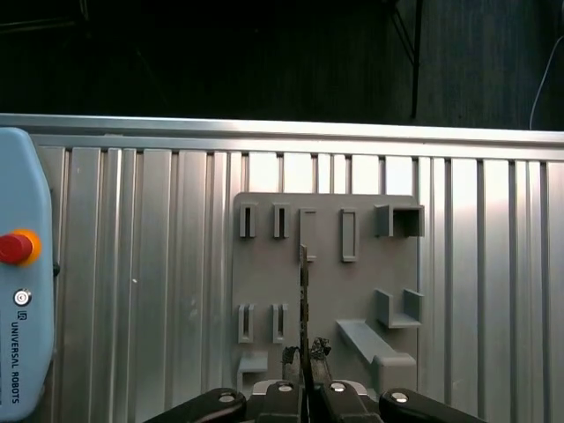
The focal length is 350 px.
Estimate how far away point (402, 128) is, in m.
0.403
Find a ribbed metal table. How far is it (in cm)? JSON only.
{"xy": [159, 263], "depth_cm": 38.5}
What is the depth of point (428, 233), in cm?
40.0
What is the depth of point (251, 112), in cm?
118.1
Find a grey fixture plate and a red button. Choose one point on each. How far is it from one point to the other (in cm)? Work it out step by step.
Grey fixture plate: at (327, 291), depth: about 38.6 cm
Red button: at (15, 248), depth: about 32.5 cm
Offset across the image: about 30.6 cm
Depth offset = 38.6 - 32.5 = 6.1 cm
Total distance = sqrt(offset across the image^2 + depth offset^2) = sqrt(30.6^2 + 6.1^2) = 31.2 cm
